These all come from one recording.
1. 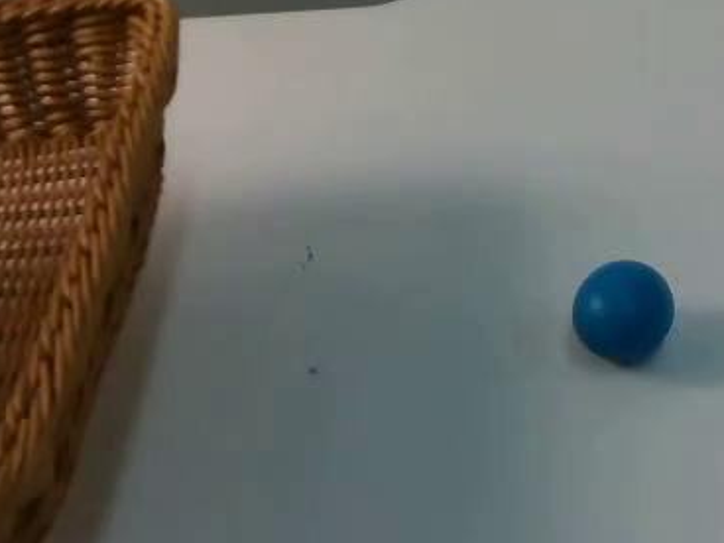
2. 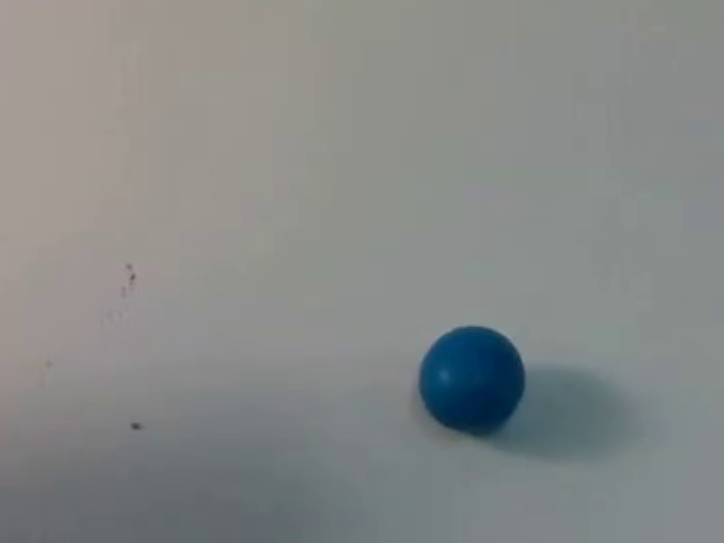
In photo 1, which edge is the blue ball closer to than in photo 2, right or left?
Right

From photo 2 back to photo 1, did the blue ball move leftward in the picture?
No

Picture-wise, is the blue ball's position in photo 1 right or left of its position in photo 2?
Right

